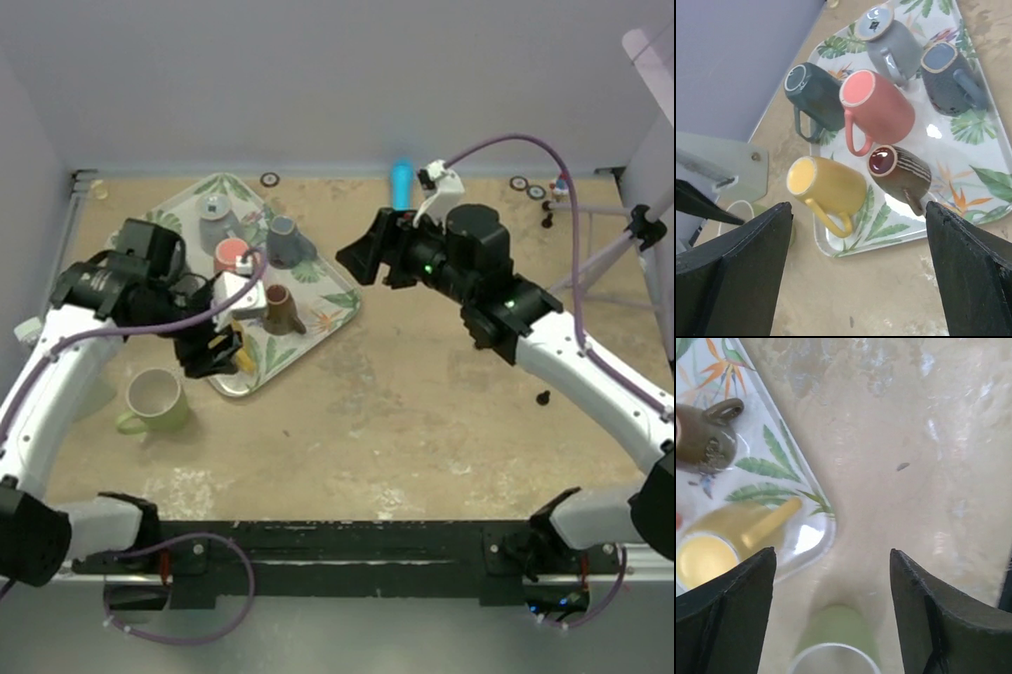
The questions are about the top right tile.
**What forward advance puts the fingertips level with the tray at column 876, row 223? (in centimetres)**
16.9 cm from the fingertips.

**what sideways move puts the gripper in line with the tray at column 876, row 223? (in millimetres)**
About 27 mm right, I think.

